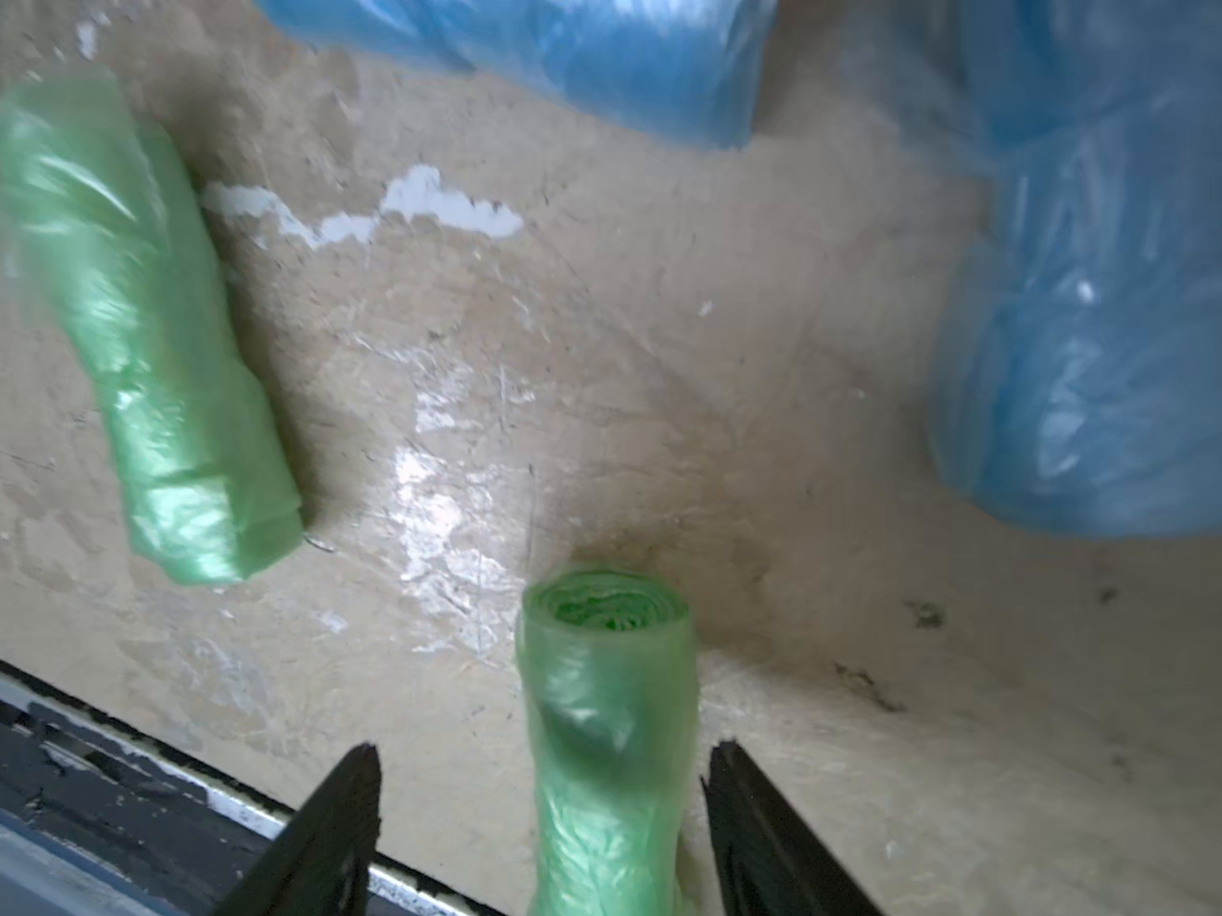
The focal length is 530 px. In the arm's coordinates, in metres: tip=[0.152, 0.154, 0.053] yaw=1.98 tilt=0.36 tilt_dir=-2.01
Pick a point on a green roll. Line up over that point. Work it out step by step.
Green roll: pixel (605, 697)
Going straight down, the gripper lands at: (561, 724)
Error right in the image ≈ 0.009 m
Error up in the image ≈ 0.007 m
Image right, in the arm's axes = (cos(yaw), sin(yaw)) = (cos(1.98), sin(1.98)) = (-0.398, 0.917)
Image up, in the arm's axes = (-sin(yaw), cos(yaw)) = (-0.917, -0.398)
Move = error right * image right + error up * image up = 0.009 * (-0.398, 0.917) + 0.007 * (-0.917, -0.398) = (-0.010, 0.005) m
Target = tip + move = (0.152, 0.154) + (-0.010, 0.005) = (0.142, 0.159) m
Distance to move = sqrt((-0.010)^2 + 0.005^2) = 0.011 m
Lined up to begin with (within 0.02 m)? 0.011 < 0.02, so yes
